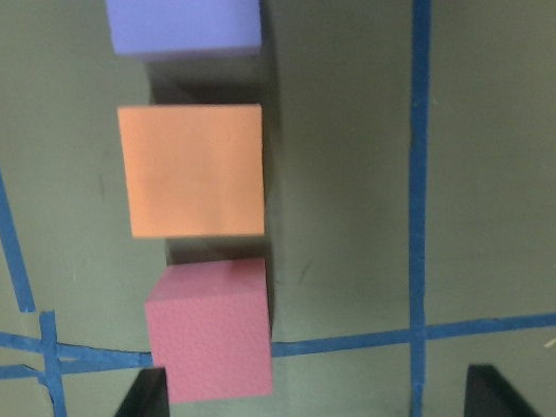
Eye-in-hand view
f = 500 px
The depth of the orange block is two hundred seventeen millimetres.
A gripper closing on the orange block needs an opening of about sixty millimetres.
